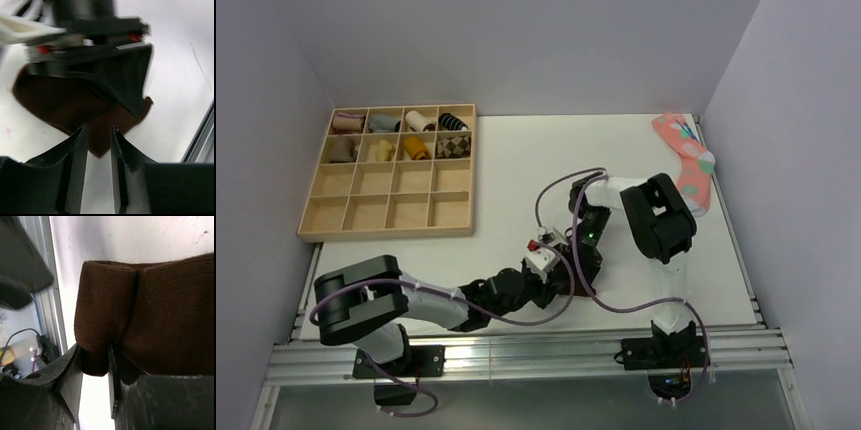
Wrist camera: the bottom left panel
hand lateral shift for the dark brown sock at (170,313): right 0.044 meters
the dark brown sock at (170,313) distance from lens: 0.100 meters
